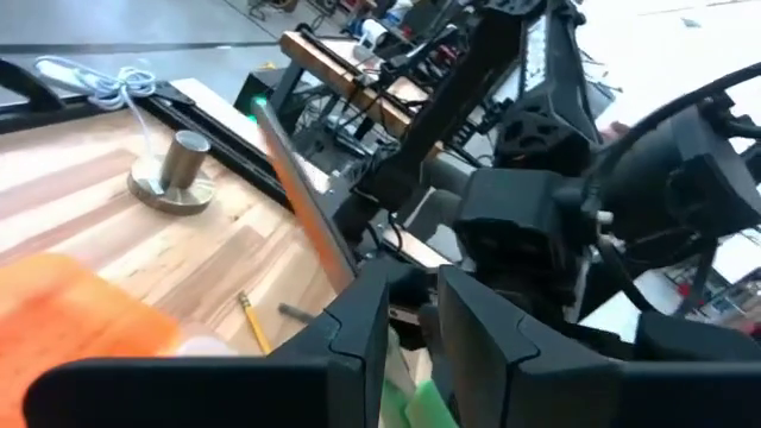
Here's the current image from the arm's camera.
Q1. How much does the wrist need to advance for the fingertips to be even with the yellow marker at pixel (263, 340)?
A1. 9.4 in

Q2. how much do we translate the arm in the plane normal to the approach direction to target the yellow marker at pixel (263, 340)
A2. left: 5.4 in, down: 8.0 in

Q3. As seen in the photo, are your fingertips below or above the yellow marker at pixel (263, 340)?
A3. above

